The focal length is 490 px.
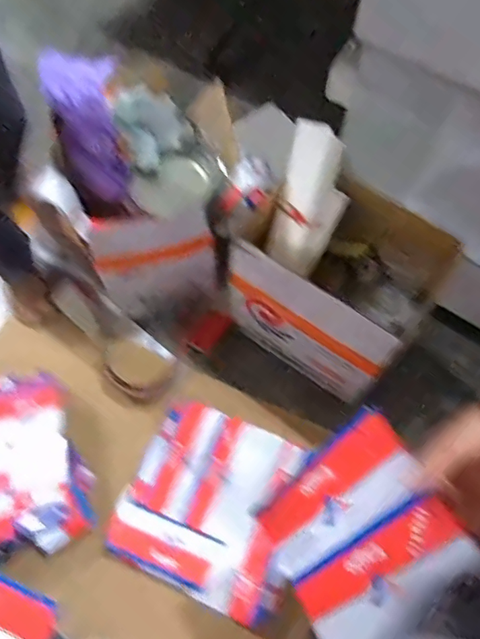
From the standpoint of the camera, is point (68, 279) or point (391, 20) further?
point (68, 279)

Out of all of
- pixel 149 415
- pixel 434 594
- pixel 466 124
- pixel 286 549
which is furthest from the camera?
pixel 149 415

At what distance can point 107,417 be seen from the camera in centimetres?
116.8

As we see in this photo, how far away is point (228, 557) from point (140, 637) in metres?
0.243

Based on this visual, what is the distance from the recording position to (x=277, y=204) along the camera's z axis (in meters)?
0.956

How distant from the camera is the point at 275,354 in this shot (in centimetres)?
120.5

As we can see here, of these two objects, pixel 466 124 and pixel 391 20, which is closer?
pixel 391 20

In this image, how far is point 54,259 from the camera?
120.6 centimetres

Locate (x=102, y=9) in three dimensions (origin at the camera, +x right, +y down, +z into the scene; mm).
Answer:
(-539, -1216, 1900)

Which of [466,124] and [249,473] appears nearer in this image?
[466,124]

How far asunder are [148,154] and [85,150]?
0.135m

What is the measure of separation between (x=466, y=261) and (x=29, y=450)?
37.73 inches

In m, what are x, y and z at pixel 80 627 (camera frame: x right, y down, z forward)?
(-0.311, 0.602, 0.955)

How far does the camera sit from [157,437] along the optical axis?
1109 mm

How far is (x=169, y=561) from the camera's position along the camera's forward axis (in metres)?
0.989

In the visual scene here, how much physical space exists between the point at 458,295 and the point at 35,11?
1.663 m

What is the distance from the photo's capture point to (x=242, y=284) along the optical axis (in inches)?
39.66

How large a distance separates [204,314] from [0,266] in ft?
1.643

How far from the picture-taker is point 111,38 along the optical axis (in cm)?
177.4

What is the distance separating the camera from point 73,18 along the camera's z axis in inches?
75.93

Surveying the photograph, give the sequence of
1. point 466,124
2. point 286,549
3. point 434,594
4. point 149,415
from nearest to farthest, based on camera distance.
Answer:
point 434,594 < point 286,549 < point 466,124 < point 149,415

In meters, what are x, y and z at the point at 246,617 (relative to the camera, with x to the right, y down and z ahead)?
(0.013, 0.569, 0.936)

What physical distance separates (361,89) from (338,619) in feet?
2.422
